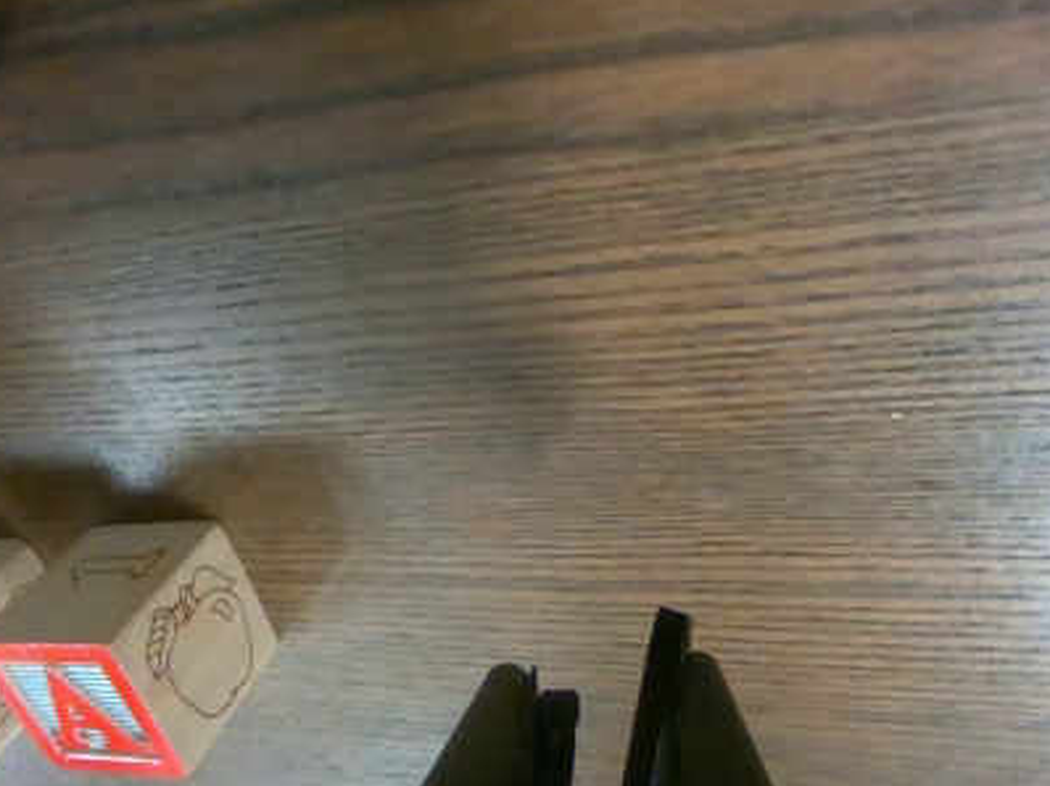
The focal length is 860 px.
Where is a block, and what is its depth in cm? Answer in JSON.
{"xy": [122, 655], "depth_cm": 12.8}
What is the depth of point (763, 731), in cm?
14.3
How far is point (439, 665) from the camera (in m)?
0.155
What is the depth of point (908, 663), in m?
0.128
